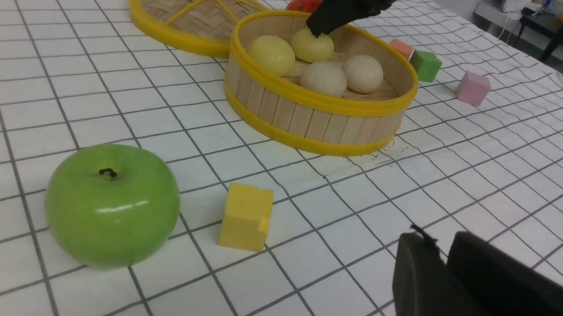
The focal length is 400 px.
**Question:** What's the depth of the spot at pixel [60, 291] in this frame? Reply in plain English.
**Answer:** Seen from the camera, the spot at pixel [60, 291] lies at a depth of 24 centimeters.

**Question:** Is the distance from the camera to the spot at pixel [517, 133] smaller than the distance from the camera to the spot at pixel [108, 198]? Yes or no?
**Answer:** No.

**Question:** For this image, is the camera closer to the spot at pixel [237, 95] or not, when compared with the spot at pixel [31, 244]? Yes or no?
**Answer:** No.

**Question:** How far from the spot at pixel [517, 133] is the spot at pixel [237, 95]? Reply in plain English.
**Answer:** A straight line from the spot at pixel [237, 95] to the spot at pixel [517, 133] would be 40 centimeters long.

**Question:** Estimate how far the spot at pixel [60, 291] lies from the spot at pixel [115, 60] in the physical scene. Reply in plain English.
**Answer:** In the real scene, the spot at pixel [115, 60] and the spot at pixel [60, 291] are separated by 29 centimeters, point to point.

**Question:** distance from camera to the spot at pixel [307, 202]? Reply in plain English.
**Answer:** Measured from the camera, the spot at pixel [307, 202] is 36 centimeters away.

